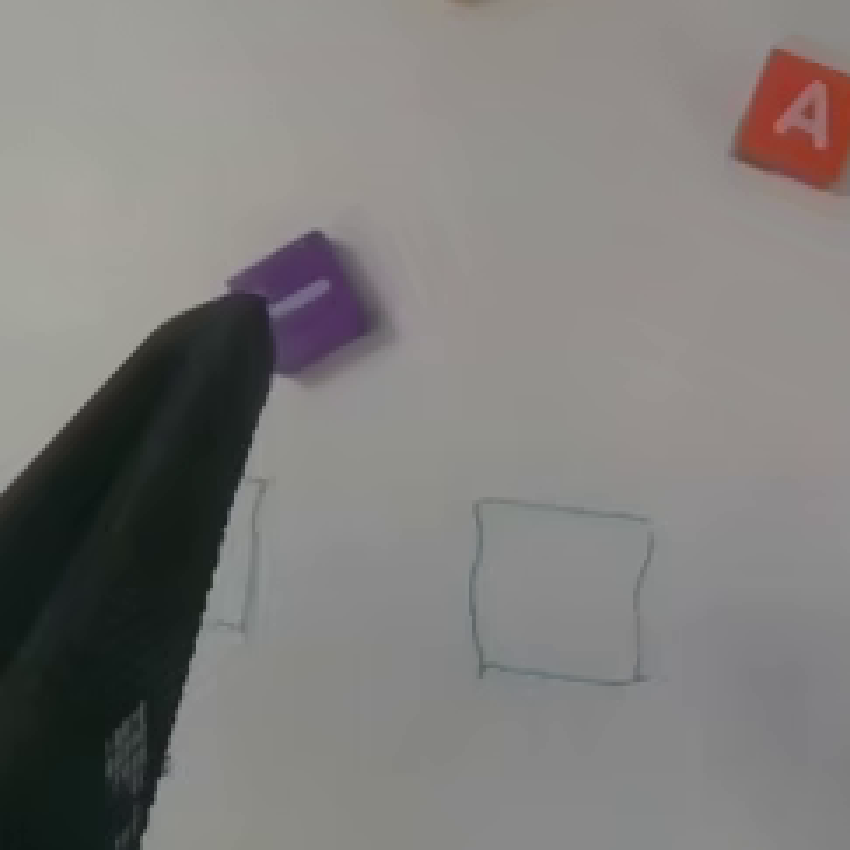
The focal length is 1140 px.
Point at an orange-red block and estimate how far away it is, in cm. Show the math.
Location: (806, 110)
Opposite edges: (784, 172), (823, 68)
Size in pixels = √((823 − 784)² + (172 − 68)²) = 111 px
Physical size ≈ 3.1 cm
Distance from the camera = focal length × physical size / size in pixels = 1140 × 3.1 / 111 = 31.8 cm
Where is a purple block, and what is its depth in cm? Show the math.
Location: (302, 278)
Opposite edges: (273, 252), (329, 353)
Size in pixels = √((329 − 273)² + (353 − 252)²) = 115 px
Physical size ≈ 3.1 cm
Distance from the camera = focal length × physical size / size in pixels = 1140 × 3.1 / 115 = 30.7 cm
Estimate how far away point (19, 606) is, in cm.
9.1
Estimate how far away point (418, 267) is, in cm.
32.8
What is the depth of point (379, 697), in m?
0.320
